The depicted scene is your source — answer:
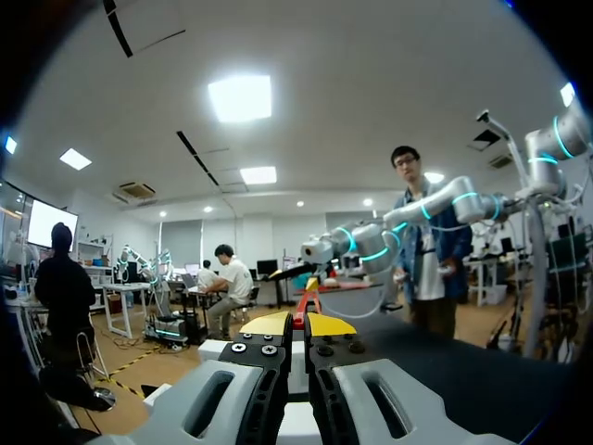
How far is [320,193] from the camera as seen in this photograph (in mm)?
4183

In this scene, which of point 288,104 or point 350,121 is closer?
point 288,104

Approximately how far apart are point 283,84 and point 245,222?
13.385ft

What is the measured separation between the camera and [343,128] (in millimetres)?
2246

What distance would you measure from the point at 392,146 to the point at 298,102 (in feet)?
5.596

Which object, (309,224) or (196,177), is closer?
(196,177)

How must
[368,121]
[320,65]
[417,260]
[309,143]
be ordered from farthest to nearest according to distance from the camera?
[309,143] → [368,121] → [320,65] → [417,260]

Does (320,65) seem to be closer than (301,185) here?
Yes

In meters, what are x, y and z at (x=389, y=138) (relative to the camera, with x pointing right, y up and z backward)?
(1.291, 1.321, -2.434)

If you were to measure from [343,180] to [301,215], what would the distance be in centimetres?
182.5

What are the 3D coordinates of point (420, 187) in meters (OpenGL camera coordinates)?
(0.687, 0.240, -0.966)

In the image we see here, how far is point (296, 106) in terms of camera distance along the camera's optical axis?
1817 millimetres

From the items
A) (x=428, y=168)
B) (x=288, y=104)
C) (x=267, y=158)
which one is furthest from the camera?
(x=428, y=168)

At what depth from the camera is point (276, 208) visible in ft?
16.103

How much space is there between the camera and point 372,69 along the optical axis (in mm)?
1277

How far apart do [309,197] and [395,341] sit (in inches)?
159.71

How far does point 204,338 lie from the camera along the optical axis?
2.158m

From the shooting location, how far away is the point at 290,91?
1.592 metres

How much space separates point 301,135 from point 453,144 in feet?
8.518

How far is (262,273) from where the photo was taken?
4.794m

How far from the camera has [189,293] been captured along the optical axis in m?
2.048

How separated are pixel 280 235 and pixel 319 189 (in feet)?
5.703

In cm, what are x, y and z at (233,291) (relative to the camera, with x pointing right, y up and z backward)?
(-81.6, -76.0, -221.8)
